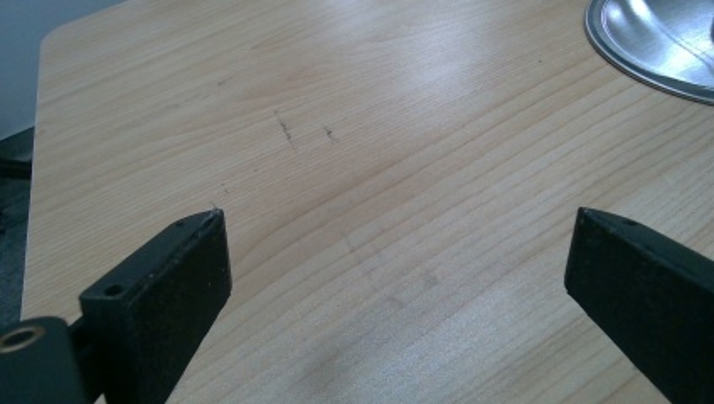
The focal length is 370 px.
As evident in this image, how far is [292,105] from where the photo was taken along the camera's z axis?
0.227 m

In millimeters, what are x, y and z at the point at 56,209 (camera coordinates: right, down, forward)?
(-173, 4, 209)

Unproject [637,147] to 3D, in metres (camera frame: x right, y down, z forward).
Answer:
(0.131, -0.026, 0.170)

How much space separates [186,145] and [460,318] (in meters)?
0.184

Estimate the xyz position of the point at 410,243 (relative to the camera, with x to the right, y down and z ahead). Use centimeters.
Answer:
(2.3, 1.8, 16.1)

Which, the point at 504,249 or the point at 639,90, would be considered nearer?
the point at 504,249

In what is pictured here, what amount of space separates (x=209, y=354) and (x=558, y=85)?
0.219m

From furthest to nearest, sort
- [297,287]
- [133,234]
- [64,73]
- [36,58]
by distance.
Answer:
[36,58] → [64,73] → [133,234] → [297,287]

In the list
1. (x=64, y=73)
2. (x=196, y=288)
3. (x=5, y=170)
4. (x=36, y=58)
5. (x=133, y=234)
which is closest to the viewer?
(x=196, y=288)

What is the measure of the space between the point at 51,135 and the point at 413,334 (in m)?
0.275

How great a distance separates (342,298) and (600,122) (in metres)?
0.154

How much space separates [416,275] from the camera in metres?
0.152

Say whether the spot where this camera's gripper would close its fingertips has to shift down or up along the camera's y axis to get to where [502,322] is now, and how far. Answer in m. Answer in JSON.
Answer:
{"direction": "down", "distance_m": 0.037}

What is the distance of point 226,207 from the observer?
18.9cm

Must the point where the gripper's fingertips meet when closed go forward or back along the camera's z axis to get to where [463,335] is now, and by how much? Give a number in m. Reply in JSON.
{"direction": "forward", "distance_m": 0.022}

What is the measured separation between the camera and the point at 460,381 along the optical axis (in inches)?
5.00

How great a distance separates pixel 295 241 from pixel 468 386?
0.305ft

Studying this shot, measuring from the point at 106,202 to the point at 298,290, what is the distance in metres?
0.132

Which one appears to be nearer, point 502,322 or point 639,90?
point 502,322

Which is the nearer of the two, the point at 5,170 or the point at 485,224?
the point at 485,224

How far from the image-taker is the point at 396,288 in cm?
15.0

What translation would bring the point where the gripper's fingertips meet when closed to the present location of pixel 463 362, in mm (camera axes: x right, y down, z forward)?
(29, 50, 17)

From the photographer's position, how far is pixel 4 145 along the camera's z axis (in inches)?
47.25

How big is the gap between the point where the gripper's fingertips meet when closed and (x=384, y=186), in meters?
0.069

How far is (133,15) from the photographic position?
337 millimetres

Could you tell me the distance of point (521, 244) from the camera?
0.499ft

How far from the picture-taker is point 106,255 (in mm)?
184
